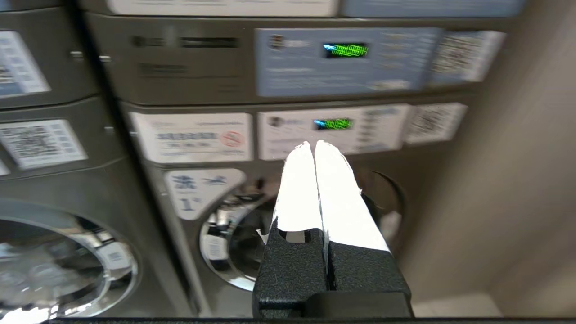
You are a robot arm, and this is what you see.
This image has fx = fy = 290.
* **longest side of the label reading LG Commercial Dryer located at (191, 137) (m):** 0.196
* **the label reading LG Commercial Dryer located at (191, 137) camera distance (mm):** 517
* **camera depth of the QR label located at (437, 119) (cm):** 62.1
